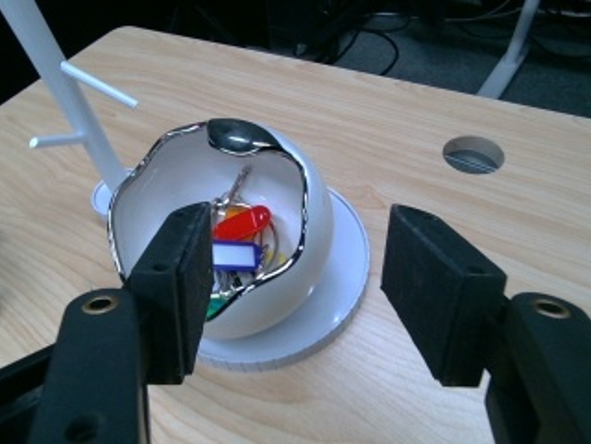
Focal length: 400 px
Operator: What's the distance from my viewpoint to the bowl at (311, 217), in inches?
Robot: Maybe 8.1 in.
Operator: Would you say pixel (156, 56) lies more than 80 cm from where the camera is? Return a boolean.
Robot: False
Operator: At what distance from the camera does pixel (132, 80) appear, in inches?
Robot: Around 19.5 in.
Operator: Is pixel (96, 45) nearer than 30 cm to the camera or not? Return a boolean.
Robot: False
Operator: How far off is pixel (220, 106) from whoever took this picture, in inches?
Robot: 17.4 in, roughly.
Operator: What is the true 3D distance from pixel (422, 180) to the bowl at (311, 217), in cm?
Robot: Estimated: 17.6 cm.
